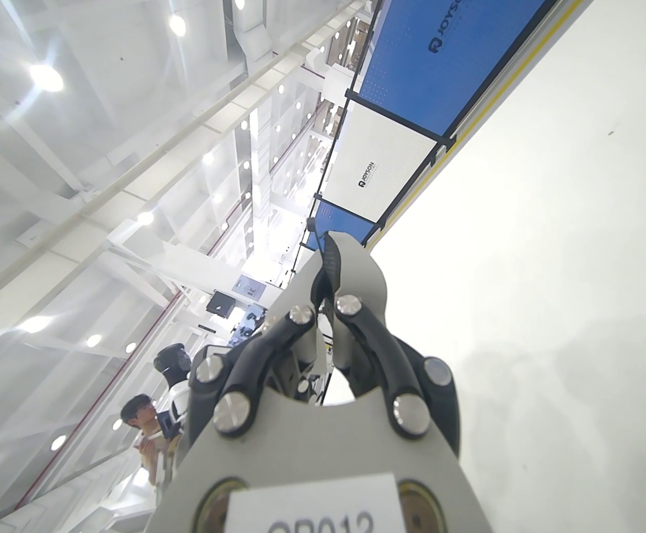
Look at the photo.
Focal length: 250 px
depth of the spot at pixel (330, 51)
7.23 metres
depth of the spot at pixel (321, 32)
6.72 metres
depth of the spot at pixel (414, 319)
0.33 metres
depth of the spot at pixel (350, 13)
6.91 metres
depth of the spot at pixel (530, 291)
0.18 metres
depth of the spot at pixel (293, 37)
6.46 metres
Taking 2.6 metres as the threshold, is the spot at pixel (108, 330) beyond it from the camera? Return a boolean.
True
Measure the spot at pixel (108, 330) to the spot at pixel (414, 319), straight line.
7.85 metres
